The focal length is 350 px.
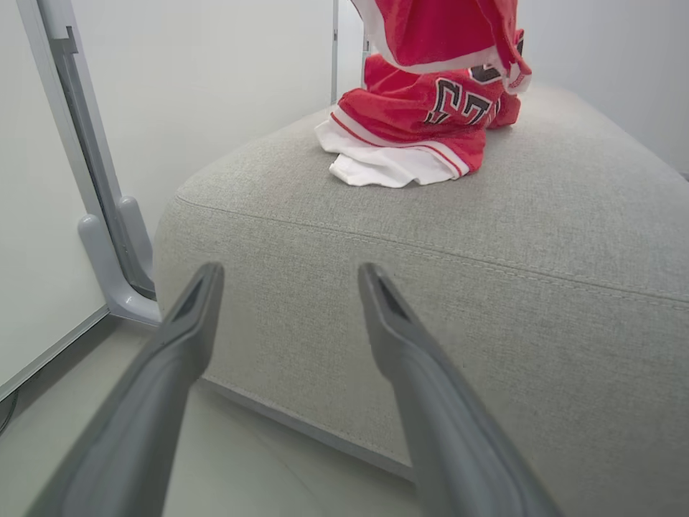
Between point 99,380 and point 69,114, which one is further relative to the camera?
point 99,380

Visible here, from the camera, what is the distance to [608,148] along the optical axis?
0.386 meters

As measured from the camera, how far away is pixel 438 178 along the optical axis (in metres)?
0.311

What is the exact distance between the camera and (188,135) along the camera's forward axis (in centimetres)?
68.7

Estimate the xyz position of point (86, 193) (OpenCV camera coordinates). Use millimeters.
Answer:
(-403, -102, 498)

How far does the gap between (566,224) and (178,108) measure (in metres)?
0.670

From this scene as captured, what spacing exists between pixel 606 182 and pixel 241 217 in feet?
1.029

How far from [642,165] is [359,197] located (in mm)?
275

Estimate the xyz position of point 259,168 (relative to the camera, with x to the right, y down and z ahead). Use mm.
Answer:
(-89, -95, 358)

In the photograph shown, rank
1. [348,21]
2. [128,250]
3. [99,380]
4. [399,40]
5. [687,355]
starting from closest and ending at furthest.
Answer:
[687,355]
[399,40]
[99,380]
[128,250]
[348,21]

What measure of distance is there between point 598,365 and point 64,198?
632 mm

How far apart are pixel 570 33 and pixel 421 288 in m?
1.271

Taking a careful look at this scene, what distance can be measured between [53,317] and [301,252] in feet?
1.502

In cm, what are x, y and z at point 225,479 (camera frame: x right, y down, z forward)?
(-15.0, 28.0, 43.0)

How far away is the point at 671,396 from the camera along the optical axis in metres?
0.228

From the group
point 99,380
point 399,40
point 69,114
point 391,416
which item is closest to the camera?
point 399,40

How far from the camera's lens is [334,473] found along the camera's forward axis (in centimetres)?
45.1

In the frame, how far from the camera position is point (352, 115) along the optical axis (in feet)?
1.161

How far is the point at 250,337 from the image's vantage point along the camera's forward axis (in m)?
0.343

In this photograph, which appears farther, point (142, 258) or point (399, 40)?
point (142, 258)

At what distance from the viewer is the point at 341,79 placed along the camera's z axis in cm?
135.4

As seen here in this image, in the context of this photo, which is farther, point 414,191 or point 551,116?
point 551,116

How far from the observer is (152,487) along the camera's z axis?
5.9 centimetres
